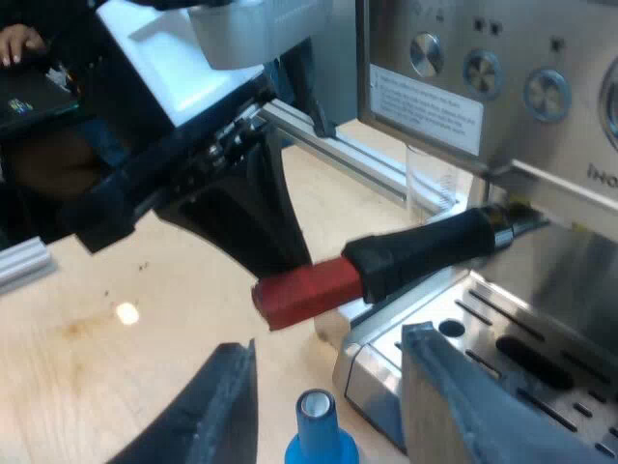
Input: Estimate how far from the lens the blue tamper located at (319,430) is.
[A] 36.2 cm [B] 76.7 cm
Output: [A] 36.2 cm
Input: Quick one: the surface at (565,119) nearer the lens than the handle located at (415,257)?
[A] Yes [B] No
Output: [A] Yes
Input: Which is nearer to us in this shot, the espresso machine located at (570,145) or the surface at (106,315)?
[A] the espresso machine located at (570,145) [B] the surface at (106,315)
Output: [A] the espresso machine located at (570,145)
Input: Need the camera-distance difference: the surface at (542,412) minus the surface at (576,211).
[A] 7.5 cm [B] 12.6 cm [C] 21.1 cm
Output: [B] 12.6 cm
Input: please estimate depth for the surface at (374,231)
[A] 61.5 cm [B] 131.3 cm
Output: [A] 61.5 cm
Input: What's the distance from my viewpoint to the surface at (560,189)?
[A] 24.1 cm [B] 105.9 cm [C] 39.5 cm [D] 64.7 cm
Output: [A] 24.1 cm
